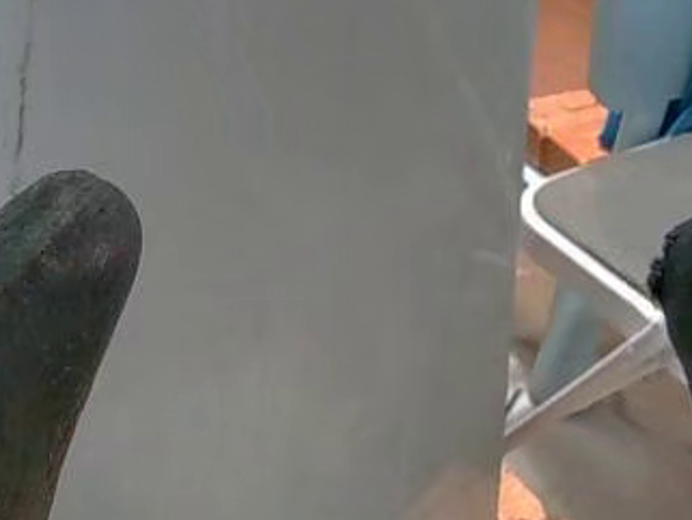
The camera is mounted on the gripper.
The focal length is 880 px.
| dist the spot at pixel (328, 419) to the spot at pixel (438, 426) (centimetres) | 12.9 |
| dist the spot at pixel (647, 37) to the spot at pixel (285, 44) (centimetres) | 62.0 |
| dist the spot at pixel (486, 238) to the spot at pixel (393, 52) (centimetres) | 16.6 |
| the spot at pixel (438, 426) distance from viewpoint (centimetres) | 63.4 |
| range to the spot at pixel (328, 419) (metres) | 0.532 |
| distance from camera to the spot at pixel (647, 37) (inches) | 35.1 |
